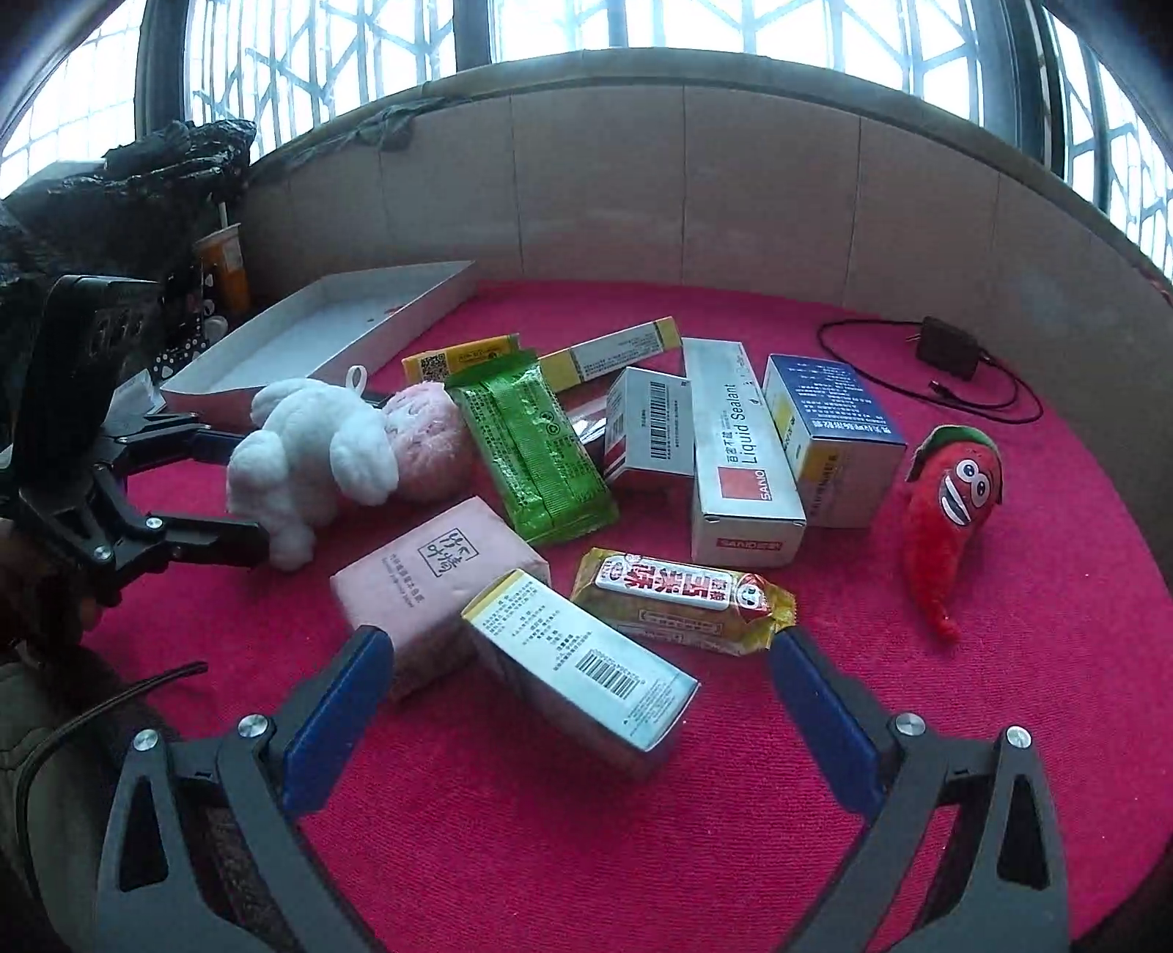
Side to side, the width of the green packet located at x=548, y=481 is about 1.6 in.
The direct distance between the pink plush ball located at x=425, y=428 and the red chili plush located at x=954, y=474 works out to 9.9 in.
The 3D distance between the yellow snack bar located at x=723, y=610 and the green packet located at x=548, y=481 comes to 3.6 in.
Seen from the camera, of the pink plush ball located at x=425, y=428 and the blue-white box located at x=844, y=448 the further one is the pink plush ball.
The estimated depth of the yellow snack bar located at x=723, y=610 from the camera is 5.6 in.
